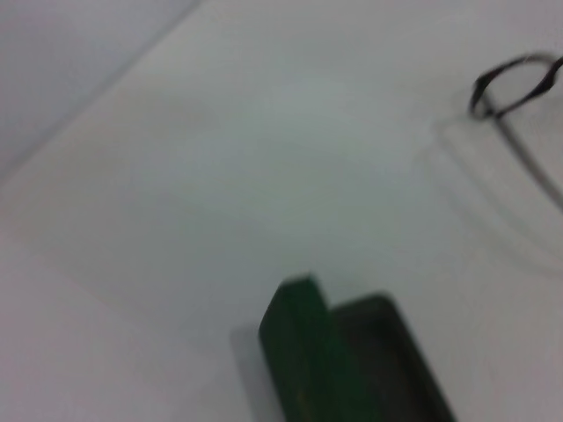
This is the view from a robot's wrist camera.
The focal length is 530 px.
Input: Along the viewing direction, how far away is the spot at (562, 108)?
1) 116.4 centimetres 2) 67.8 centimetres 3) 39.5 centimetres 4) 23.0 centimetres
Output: 3) 39.5 centimetres
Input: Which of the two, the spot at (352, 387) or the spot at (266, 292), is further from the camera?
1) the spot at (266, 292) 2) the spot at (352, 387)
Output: 1) the spot at (266, 292)
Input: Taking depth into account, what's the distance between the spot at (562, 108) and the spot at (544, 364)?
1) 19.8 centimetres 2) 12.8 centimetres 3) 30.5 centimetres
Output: 1) 19.8 centimetres
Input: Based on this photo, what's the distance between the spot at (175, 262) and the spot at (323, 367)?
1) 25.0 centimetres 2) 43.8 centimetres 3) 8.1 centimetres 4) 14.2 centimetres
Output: 4) 14.2 centimetres
